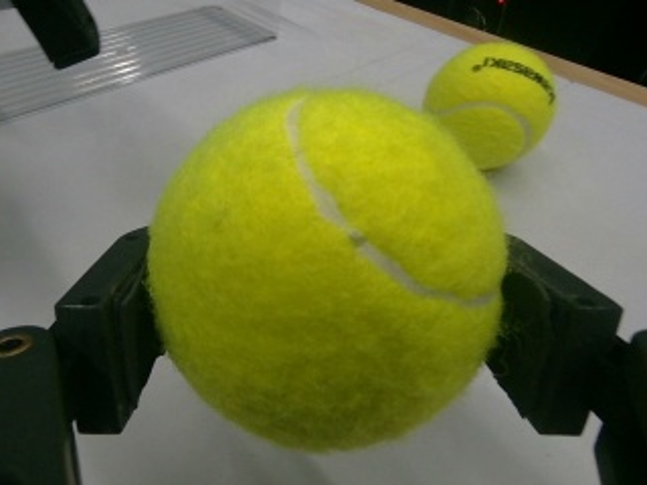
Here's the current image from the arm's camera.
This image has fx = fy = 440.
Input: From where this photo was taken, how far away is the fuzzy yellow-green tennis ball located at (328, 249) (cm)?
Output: 4.7 centimetres
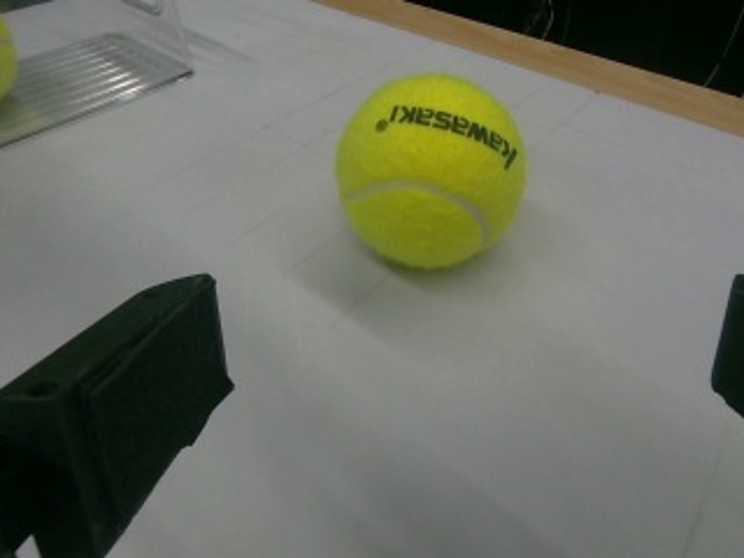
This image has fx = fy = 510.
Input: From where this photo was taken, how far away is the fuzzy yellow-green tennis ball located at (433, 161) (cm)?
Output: 14.9 centimetres
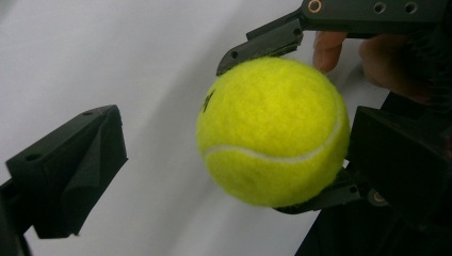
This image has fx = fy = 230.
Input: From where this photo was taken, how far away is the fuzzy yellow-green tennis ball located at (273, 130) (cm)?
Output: 7.8 centimetres
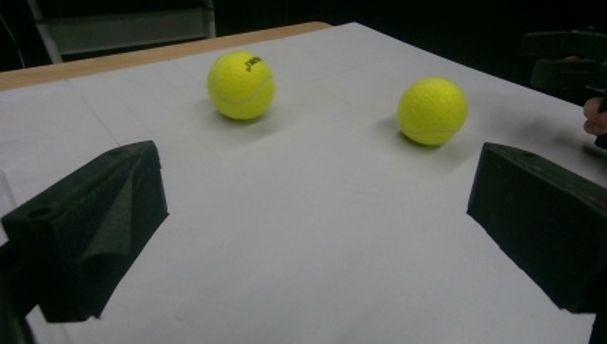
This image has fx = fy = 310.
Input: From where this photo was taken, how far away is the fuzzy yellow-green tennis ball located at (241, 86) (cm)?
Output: 28.9 centimetres
